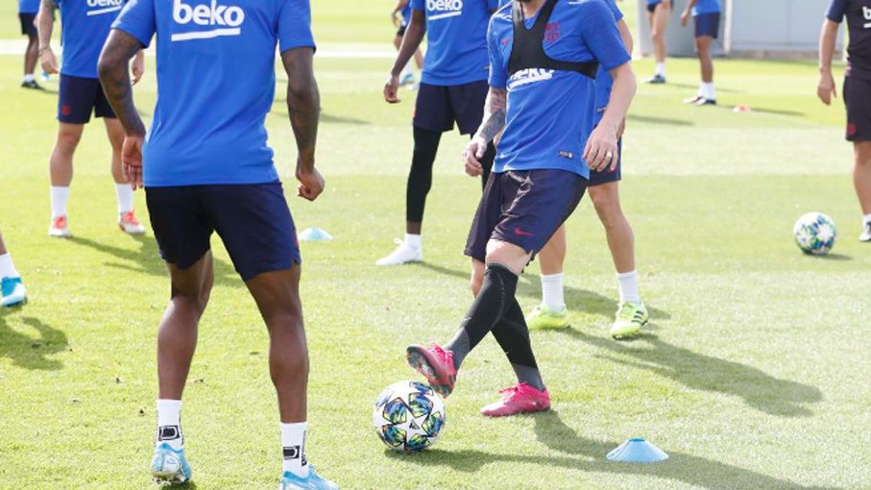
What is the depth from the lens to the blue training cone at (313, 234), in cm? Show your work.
Edges: (298, 237), (332, 235)
Real size across the line of sight ≈ 25.2 cm
Size in pixels = √((332 − 298)² + (237 − 235)²) = 34 px
Focal length ≈ 1460 px
Distance = focal length × real size / size in pixels = 1460 × 25.2 / 34 = 1082.1 cm
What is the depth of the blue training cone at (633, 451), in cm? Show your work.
Edges: (606, 454), (668, 455)
Real size across the line of sight ≈ 24.9 cm
Size in pixels = √((668 − 606)² + (455 − 454)²) = 62 px
Distance = focal length × real size / size in pixels = 1460 × 24.9 / 62 = 586.4 cm
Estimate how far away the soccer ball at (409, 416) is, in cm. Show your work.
Edges: (372, 417), (446, 417)
Real size across the line of sight ≈ 29.9 cm
Size in pixels = 446 − 372 = 74 px
Distance = focal length × real size / size in pixels = 1460 × 29.9 / 74 = 589.9 cm
